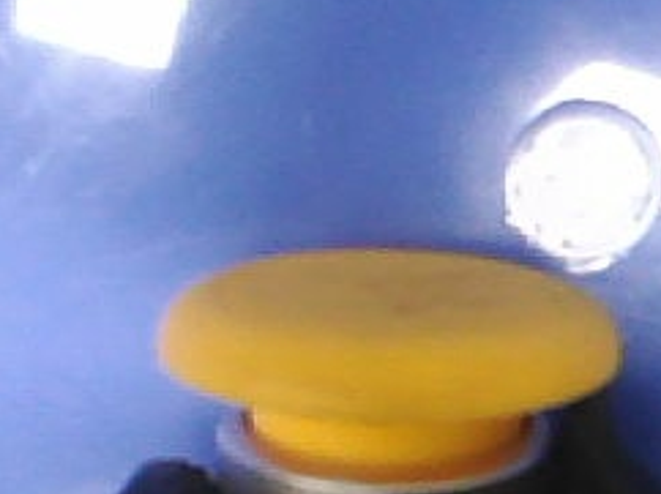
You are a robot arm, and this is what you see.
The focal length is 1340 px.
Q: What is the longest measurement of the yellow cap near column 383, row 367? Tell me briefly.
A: Measured along its longest side, the yellow cap near column 383, row 367 is about 1.5 inches.
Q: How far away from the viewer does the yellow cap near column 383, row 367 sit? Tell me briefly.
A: The camera is separated from the yellow cap near column 383, row 367 by 4.1 inches.
